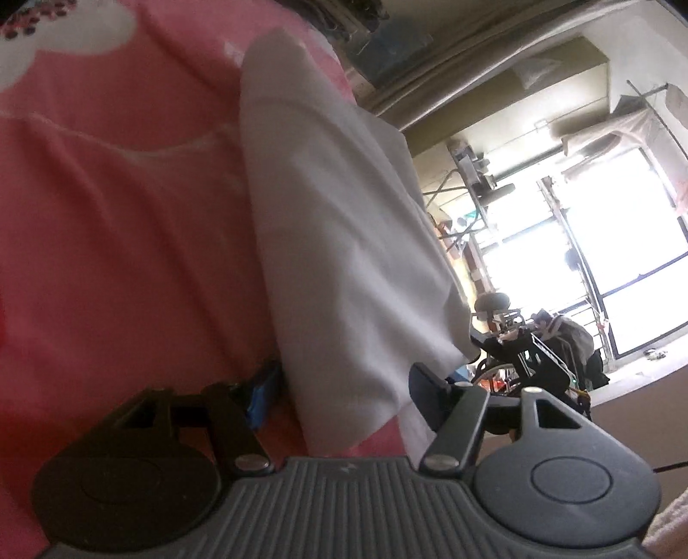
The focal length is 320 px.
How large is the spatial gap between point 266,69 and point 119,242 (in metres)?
0.137

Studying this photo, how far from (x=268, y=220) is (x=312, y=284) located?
0.123 ft

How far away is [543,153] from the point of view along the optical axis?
1.974 m

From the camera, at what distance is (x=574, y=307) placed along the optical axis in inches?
93.97

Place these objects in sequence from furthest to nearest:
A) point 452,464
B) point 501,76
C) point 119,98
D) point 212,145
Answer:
1. point 501,76
2. point 212,145
3. point 119,98
4. point 452,464

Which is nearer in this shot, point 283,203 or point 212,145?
point 283,203

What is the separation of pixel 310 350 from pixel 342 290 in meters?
0.030

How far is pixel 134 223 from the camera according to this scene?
115 millimetres

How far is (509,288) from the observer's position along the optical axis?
113.59 inches

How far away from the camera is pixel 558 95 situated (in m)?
1.387

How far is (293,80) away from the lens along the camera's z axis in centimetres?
15.6

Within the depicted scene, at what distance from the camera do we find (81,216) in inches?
3.79

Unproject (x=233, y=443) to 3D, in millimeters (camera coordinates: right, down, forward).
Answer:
(-27, 35, 67)

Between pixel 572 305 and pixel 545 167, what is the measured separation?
127.2cm

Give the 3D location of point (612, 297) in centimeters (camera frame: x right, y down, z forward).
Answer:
(235.7, 1.1, 210.2)

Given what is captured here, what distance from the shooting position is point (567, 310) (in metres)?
2.428

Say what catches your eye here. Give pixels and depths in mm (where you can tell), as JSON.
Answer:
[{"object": "pink flowered blanket", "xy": [108, 215], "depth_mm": 106}, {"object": "bright window", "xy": [602, 258]}, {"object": "white garment", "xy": [336, 215], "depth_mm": 147}, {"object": "cluttered chair", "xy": [538, 344]}]

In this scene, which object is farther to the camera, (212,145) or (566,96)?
(566,96)
